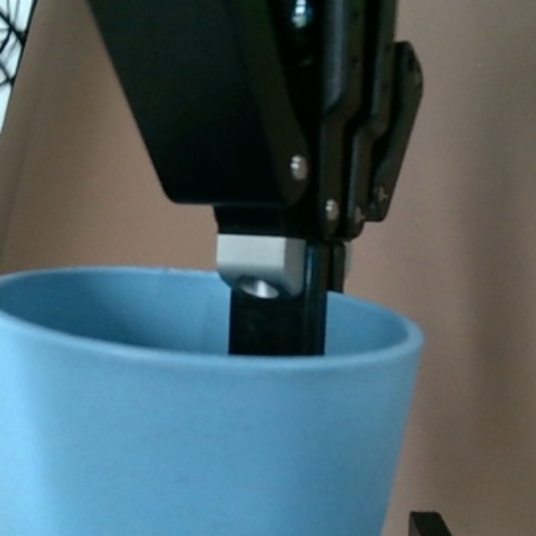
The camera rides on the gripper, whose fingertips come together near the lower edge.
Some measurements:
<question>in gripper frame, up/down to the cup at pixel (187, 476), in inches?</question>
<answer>up by 1.5 in</answer>
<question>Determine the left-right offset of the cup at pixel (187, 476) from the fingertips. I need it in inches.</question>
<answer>left by 0.1 in</answer>
